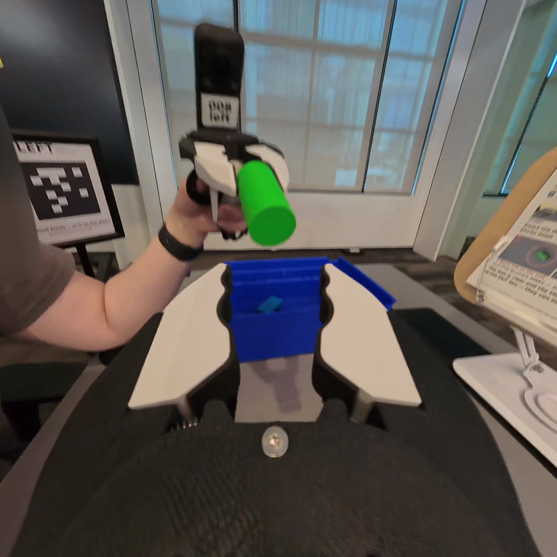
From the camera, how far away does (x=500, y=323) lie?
1800 millimetres

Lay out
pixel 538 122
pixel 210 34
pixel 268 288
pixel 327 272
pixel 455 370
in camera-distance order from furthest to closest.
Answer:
pixel 538 122 > pixel 268 288 > pixel 455 370 > pixel 210 34 > pixel 327 272

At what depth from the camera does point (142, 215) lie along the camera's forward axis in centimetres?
240.6

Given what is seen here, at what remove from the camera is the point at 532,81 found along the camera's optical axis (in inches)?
109.19

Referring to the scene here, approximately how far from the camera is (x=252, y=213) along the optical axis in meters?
0.139

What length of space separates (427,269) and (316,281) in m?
2.751

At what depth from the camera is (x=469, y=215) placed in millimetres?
2914

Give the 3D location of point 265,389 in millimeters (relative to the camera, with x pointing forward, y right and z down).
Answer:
(343, -19, 163)

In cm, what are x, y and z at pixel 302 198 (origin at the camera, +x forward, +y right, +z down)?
(285.5, 29.2, -97.3)

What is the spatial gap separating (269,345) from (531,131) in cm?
470.4

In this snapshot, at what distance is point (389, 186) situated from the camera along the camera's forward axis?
9.992 feet

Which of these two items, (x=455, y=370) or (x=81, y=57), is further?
(x=81, y=57)

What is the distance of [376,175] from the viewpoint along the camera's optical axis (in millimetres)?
2962

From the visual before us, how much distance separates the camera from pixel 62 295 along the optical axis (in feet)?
1.045

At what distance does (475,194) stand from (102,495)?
3.844 metres

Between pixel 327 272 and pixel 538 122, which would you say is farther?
pixel 538 122

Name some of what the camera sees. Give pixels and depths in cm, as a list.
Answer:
- blue bin (277,337): 37.0 cm
- green cylinder (265,208): 13.5 cm
- light-blue block (269,304): 48.8 cm

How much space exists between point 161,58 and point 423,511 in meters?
3.163
